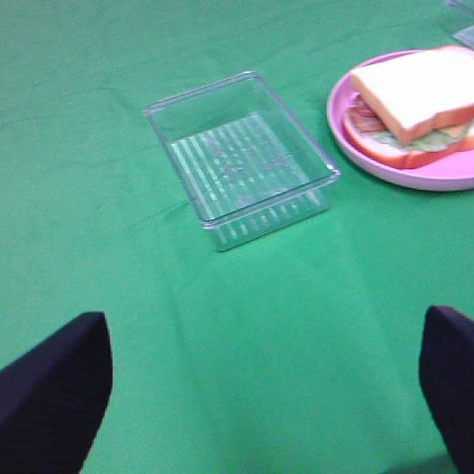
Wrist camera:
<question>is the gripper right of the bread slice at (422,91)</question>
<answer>no</answer>
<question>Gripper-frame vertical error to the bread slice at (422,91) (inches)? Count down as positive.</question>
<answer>-0.6</answer>
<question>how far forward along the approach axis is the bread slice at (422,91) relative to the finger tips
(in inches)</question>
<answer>15.3</answer>
